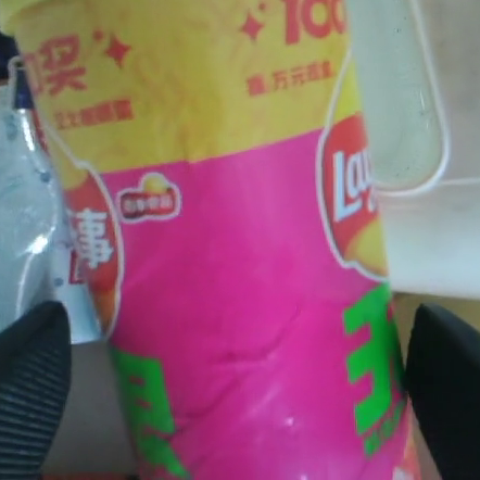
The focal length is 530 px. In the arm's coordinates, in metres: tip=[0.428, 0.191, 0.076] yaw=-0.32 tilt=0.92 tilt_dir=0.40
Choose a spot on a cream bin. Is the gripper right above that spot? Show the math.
Cream bin: at (479, 177)
Spot straight below the gripper: (246, 338)
Error right in the picture ≈ 0.030 m
Error up in the picture ≈ 0.036 m
Picture right, in the arm's axes = (cos(yaw), sin(yaw)) = (cos(-0.32), sin(-0.32)) = (0.949, -0.315)
Picture up, in the arm's axes = (-sin(yaw), cos(yaw)) = (0.315, 0.949)
Move = error right · picture right + error up · picture up = 0.030 · (0.949, -0.315) + 0.036 · (0.315, 0.949) = (0.040, 0.025) m
New position = tip + move = (0.428, 0.191) + (0.040, 0.025) = (0.468, 0.216) m
Distance to move = √(0.040² + 0.025²) = 0.047 m
Lined up (within 0.02 m)? 0.047 ≥ 0.02, so no
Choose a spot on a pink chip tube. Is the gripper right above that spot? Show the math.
Pink chip tube: at (229, 283)
Spot straight below the gripper: (246, 338)
Error right in the picture ≈ -0.024 m
Error up in the picture ≈ 0.011 m
Picture right, in the arm's axes = (cos(yaw), sin(yaw)) = (cos(-0.32), sin(-0.32)) = (0.949, -0.315)
Picture up, in the arm's axes = (-sin(yaw), cos(yaw)) = (0.315, 0.949)
Move = error right · picture right + error up · picture up = -0.024 · (0.949, -0.315) + 0.011 · (0.315, 0.949) = (-0.019, 0.018) m
New position = tip + move = (0.428, 0.191) + (-0.019, 0.018) = (0.409, 0.209) m
Distance to move = √((-0.019)² + 0.018²) = 0.026 m
Lined up (within 0.02 m)? 0.026 ≥ 0.02, so no
